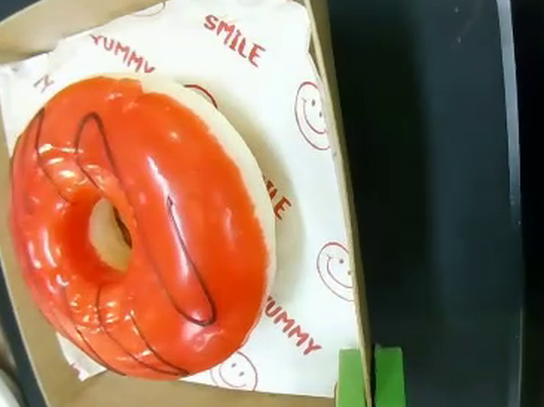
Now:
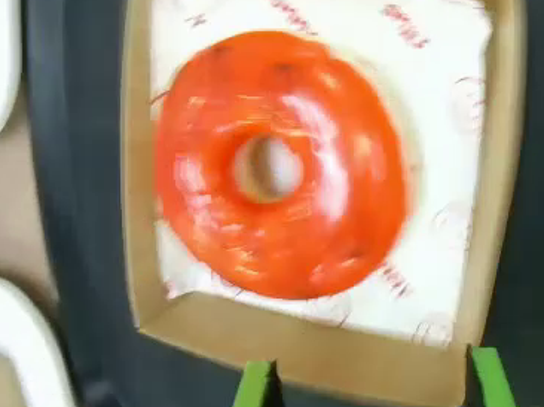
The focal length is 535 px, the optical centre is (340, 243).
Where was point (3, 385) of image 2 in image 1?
out of view
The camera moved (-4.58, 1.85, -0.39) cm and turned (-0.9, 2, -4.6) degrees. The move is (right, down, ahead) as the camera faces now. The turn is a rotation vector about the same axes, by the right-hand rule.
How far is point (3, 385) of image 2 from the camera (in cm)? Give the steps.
Match in image 1: out of view, so can't triangulate
Depth ≈ 28.6 cm
